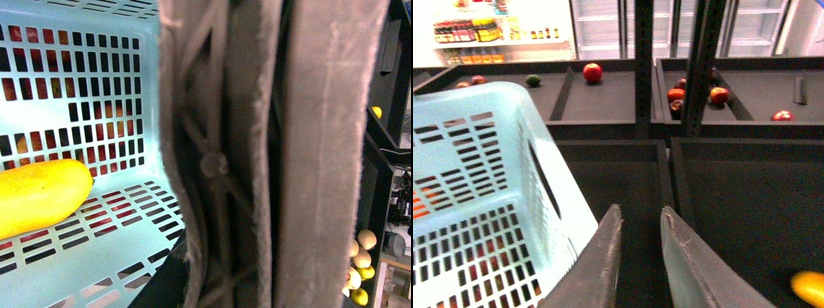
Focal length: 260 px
Checking: how far is the post seen at (698, 64) from my camera right now in metres?
Answer:
0.671 metres
What's the camera depth reading for point (418, 217) in metres?
Answer:
0.361 metres
How long would a straight line from the post seen at (698, 64) to point (712, 258) be in metres?
Answer:
0.686 metres
Find which of point (442, 280) and point (712, 258) lies farther from the camera.
Answer:
point (442, 280)
Find the distance between point (439, 109) and the camera. Measure in metres.
Answer:
0.292 metres
Where along the depth axis is point (682, 212), counting from the camera in metres?
Answer:
0.594 metres
